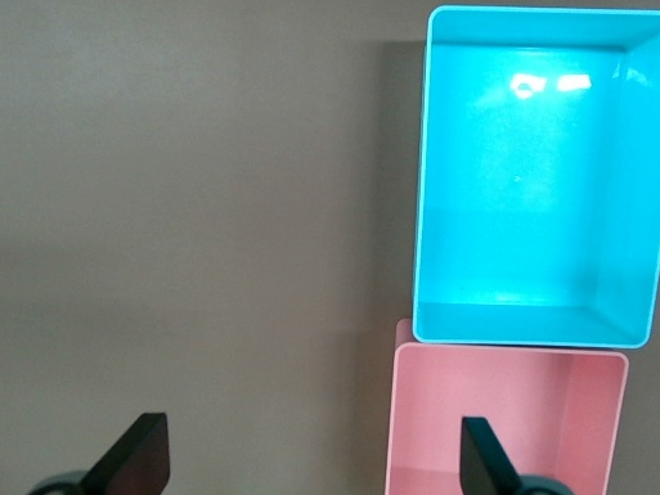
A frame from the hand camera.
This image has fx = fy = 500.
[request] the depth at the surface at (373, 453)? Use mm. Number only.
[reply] 645
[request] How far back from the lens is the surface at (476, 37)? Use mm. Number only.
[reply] 503
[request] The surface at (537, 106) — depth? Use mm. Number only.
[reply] 536
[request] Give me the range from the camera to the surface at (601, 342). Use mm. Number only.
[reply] 490
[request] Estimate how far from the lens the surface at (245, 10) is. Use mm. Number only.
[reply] 536
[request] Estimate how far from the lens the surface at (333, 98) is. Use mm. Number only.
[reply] 550
